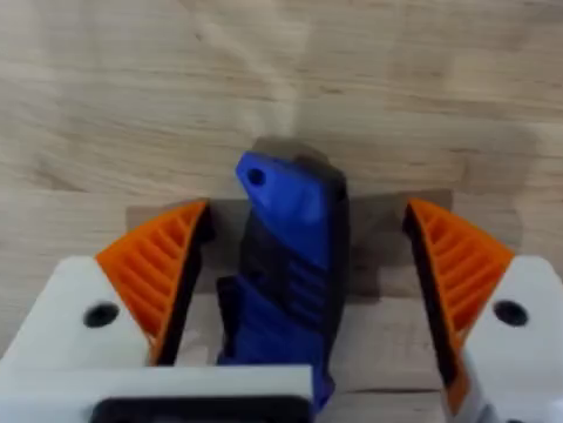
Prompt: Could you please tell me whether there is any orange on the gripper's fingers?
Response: Yes, there is.

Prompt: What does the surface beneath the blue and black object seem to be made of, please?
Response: The surface seems to be made of wood.

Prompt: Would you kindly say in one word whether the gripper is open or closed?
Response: Open

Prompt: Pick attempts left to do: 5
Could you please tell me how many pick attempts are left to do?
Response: There are 5 pick attempts left to do.

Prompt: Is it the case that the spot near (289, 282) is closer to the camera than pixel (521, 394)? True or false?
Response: false

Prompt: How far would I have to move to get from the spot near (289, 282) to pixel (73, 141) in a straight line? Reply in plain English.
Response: Between the spot near (289, 282) and pixel (73, 141), the distance is 11.0 centimetres.

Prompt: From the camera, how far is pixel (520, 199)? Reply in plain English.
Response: Relative to the camera, pixel (520, 199) sits at a depth of 20.0 centimetres.

